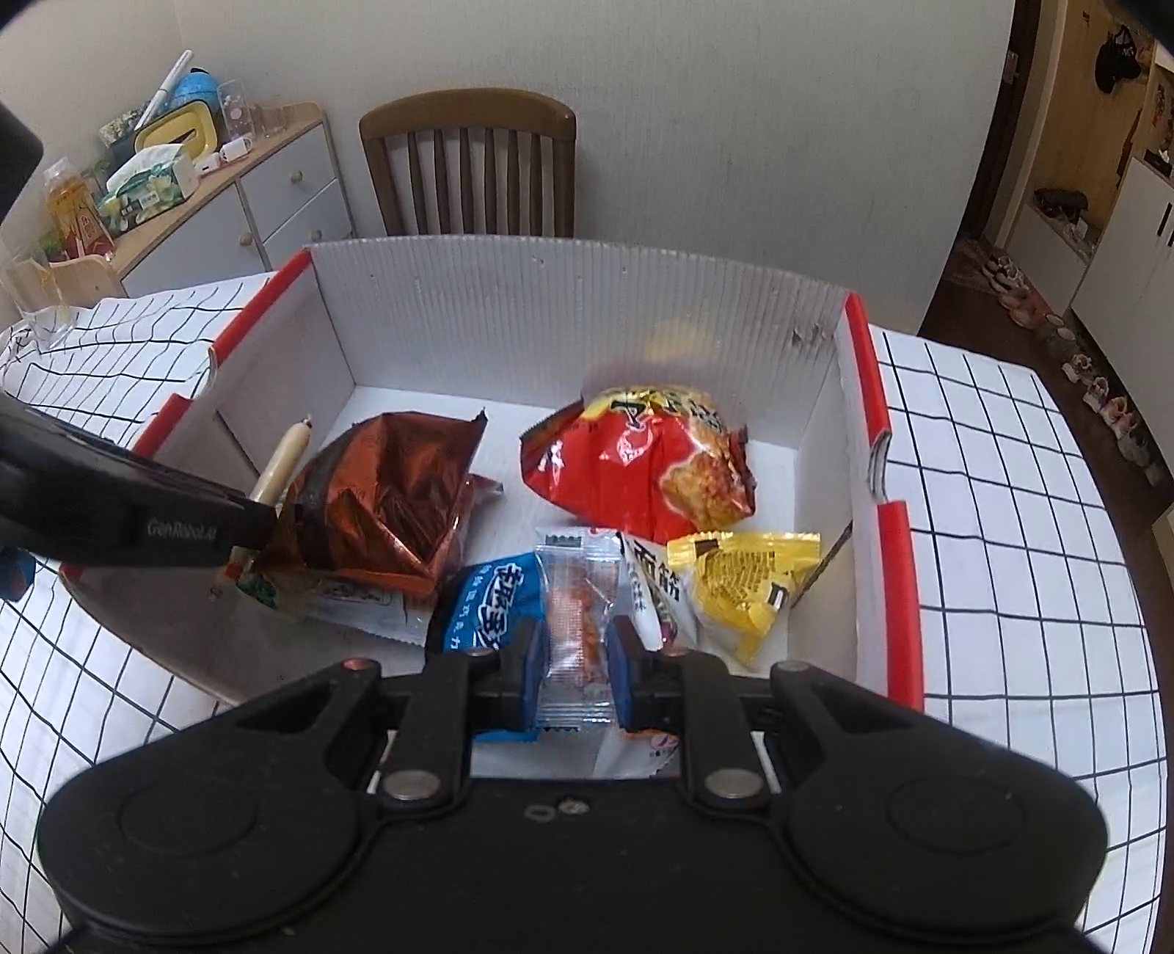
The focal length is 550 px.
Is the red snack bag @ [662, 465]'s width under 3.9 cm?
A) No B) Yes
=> A
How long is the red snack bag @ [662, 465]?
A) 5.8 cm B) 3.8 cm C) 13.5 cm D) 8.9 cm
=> D
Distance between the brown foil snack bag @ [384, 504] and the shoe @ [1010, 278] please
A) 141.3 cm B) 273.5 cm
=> B
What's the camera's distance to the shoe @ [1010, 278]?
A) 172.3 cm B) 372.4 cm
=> A
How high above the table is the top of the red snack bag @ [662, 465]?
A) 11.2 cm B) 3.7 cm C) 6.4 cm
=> C
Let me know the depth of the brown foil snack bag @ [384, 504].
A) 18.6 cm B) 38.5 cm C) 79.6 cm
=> A
